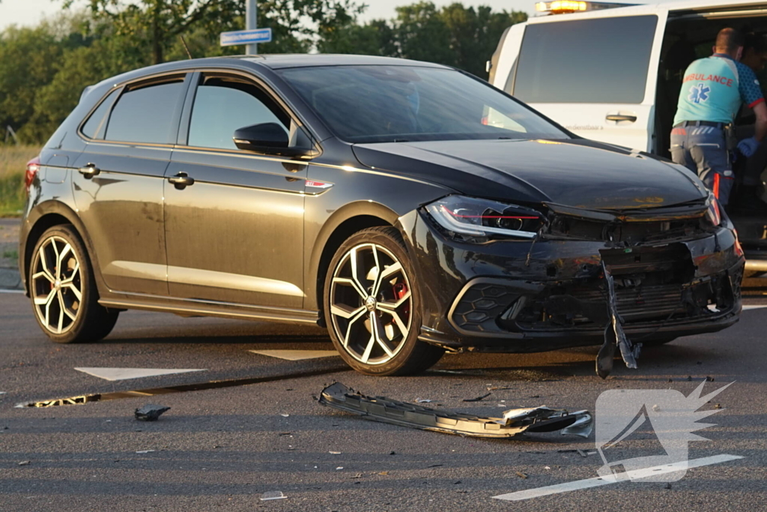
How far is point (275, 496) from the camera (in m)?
7.52
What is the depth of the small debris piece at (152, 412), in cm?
1001.2
